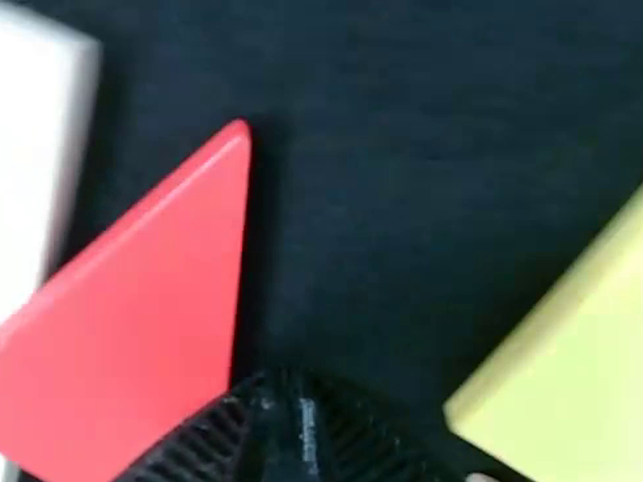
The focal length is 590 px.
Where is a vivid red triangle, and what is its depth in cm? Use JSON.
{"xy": [118, 350], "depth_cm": 11.1}
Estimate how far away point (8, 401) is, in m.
0.114
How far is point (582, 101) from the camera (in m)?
0.093
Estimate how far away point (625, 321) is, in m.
0.105
